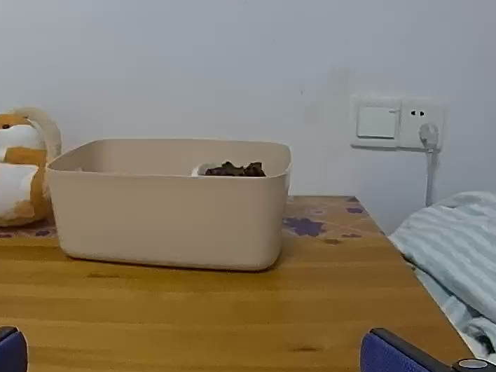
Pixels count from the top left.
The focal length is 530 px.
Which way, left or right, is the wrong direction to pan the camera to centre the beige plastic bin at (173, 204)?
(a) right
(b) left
a
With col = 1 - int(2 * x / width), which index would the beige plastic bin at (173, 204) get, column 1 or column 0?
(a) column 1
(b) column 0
a
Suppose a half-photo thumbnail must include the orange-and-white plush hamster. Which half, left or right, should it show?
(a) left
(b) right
a
